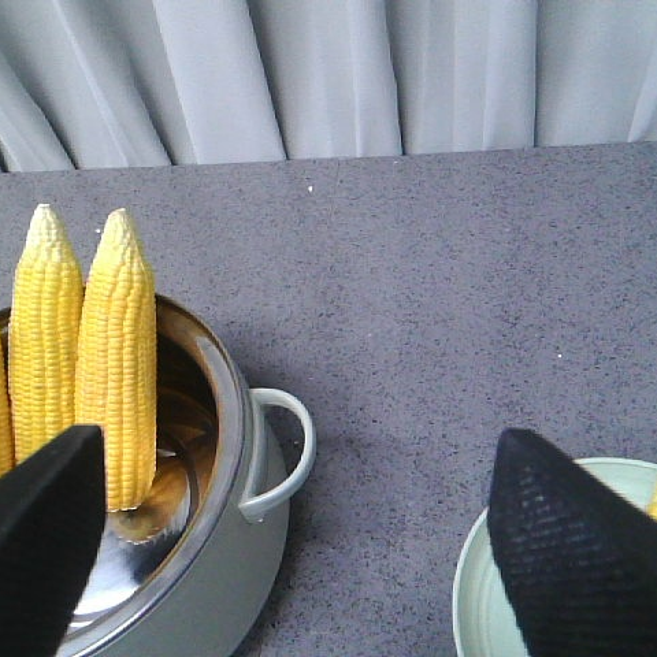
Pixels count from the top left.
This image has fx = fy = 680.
> Tell me how much farther the gripper must advance to line up with the pot near (185,568). A rough figure will do.
The forward offset of the pot near (185,568) from the gripper's fingertips along the tool axis is 15 centimetres.
> Tell me how much farther the gripper must advance to line up with the green plate near (486,630). A rough figure will do.
The forward offset of the green plate near (486,630) from the gripper's fingertips along the tool axis is 20 centimetres.
> Tell me how much farther the gripper must advance to line up with the corn near (115,386). A rough figure will do.
The forward offset of the corn near (115,386) from the gripper's fingertips along the tool axis is 25 centimetres.
